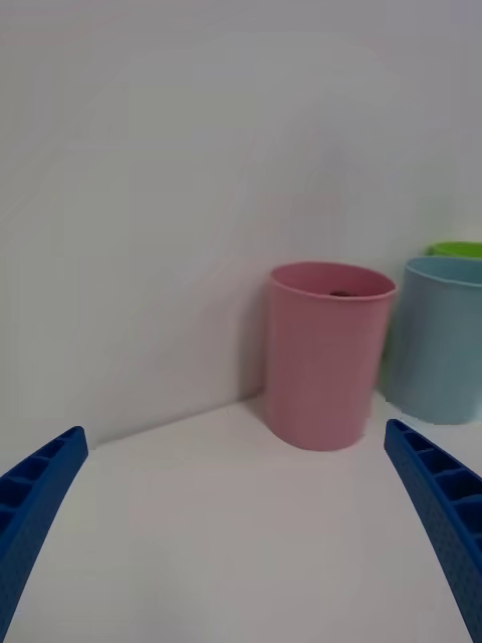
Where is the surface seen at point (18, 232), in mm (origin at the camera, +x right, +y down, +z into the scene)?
(-225, -93, 399)

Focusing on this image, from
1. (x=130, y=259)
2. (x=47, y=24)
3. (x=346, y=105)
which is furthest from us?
(x=346, y=105)

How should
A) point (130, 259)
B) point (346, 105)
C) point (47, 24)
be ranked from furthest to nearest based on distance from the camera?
point (346, 105), point (130, 259), point (47, 24)

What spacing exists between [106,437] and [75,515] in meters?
0.120

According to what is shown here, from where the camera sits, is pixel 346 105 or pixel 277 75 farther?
pixel 346 105

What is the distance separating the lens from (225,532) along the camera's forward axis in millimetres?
408

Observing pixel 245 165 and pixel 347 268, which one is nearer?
pixel 245 165

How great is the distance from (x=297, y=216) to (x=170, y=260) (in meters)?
0.202

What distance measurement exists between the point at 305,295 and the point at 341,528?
0.252m

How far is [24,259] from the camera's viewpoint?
409 mm

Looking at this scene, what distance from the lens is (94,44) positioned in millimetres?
377

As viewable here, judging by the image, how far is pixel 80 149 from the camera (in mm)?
401

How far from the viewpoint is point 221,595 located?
34.5 cm

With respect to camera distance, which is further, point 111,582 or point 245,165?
point 245,165

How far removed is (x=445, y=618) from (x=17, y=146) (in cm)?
56.5

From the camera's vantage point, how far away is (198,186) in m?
0.479

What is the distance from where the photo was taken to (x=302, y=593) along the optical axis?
346 millimetres

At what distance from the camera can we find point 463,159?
27.94 inches

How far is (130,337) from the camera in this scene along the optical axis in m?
0.500

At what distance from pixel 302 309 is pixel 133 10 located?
350 millimetres

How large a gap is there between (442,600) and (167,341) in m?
0.396

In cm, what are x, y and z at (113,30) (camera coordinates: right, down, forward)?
(-12.3, -28.6, 38.2)

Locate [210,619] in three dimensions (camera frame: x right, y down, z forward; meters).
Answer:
(-0.024, 0.247, 0.326)
